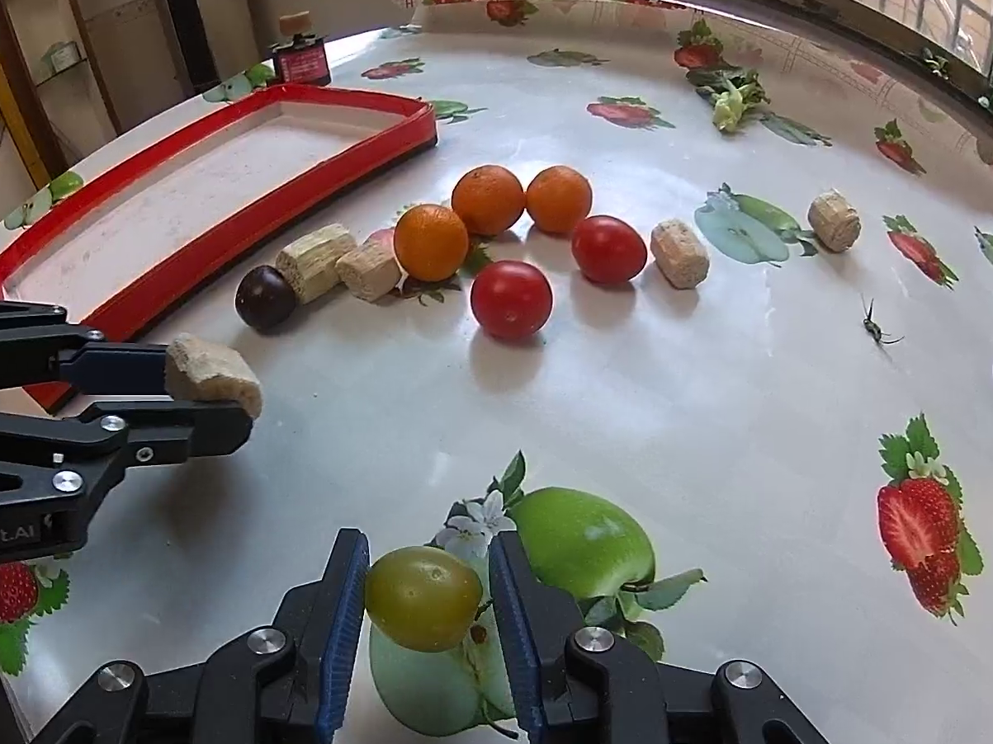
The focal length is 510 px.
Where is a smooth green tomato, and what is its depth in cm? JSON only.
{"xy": [423, 597], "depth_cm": 10.2}
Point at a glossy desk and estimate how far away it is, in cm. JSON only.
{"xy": [700, 423], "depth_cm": 16.7}
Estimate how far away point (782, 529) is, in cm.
13.8
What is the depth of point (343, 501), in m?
0.16
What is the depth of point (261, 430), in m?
0.18
